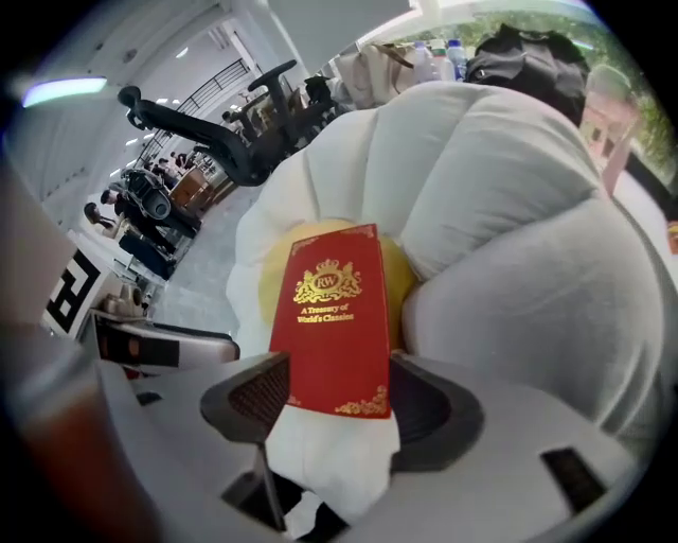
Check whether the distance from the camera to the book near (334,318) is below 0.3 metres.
yes
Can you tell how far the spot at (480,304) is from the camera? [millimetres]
117 millimetres
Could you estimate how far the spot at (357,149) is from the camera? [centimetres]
32.6 centimetres
